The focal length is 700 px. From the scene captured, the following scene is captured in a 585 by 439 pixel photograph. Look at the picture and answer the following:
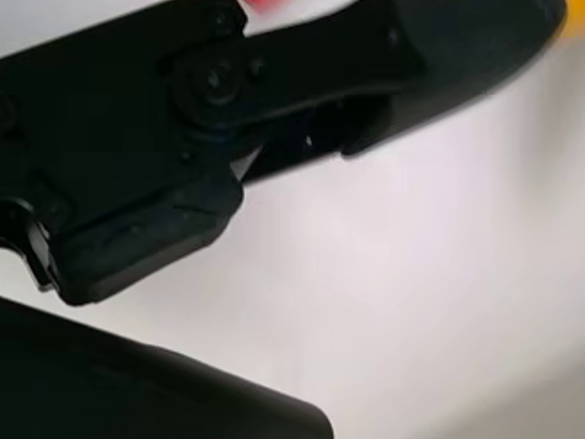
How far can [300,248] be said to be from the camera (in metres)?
0.414

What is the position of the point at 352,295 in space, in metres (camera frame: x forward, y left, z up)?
(0.480, -0.041, -0.052)

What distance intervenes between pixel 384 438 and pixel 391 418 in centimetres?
4.1

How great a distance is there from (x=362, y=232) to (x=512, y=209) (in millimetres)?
138

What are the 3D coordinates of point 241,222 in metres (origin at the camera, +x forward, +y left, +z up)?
(0.373, 0.027, -0.002)

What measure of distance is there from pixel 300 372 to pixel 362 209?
15.7cm

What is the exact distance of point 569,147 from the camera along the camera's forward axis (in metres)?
0.489

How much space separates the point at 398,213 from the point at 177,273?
148 millimetres

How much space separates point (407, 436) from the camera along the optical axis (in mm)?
724

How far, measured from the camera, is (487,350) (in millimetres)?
670

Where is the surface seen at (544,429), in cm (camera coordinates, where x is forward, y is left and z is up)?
(96.5, -34.8, -28.9)

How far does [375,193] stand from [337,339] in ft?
0.467

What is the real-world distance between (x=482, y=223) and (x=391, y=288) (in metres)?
0.079

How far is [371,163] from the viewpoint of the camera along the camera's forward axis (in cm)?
39.5

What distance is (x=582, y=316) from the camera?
733 mm

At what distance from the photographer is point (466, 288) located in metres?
0.560

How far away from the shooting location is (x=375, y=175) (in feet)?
1.326

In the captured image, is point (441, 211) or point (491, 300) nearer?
point (441, 211)

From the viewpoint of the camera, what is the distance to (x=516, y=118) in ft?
1.425
